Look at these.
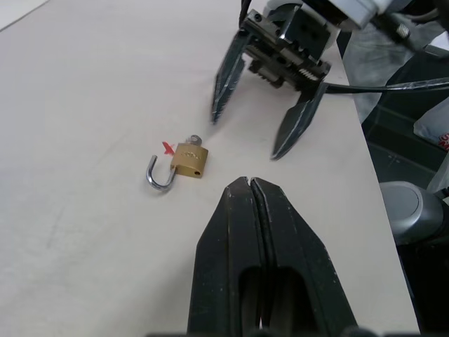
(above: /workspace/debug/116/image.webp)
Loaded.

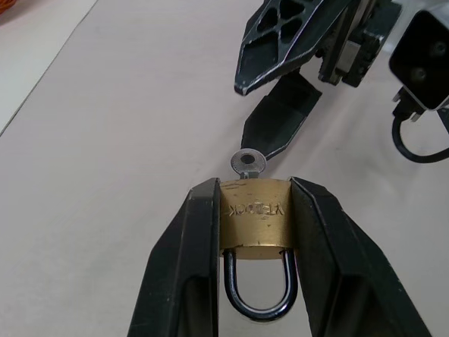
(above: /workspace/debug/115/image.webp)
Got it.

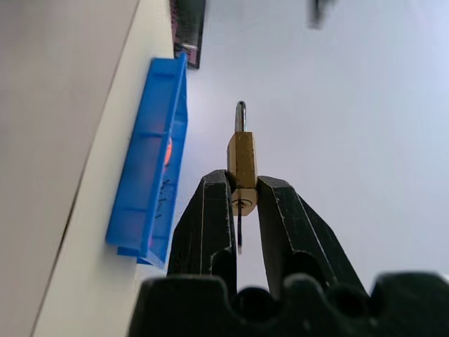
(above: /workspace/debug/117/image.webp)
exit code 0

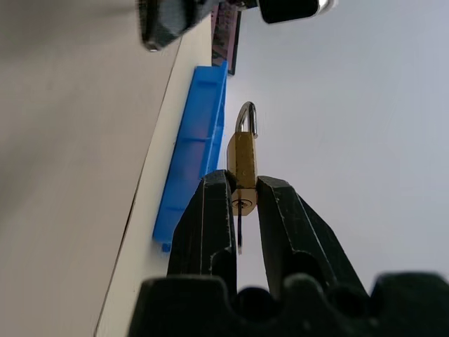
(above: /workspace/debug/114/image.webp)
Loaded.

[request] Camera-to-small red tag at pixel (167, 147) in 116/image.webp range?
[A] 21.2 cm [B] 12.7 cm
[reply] A
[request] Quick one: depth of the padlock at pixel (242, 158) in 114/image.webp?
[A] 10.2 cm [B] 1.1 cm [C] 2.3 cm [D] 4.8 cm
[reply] A
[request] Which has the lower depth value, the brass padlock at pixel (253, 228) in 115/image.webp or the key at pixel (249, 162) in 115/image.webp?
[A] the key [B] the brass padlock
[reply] B
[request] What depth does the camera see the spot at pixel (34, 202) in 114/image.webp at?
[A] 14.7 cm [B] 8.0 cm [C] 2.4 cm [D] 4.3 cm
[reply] A
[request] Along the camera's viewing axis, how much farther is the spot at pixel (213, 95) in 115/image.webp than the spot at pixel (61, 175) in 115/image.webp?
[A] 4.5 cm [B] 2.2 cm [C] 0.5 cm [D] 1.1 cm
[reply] A
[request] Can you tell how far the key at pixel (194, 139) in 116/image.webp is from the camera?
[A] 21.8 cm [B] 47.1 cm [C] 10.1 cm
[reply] A
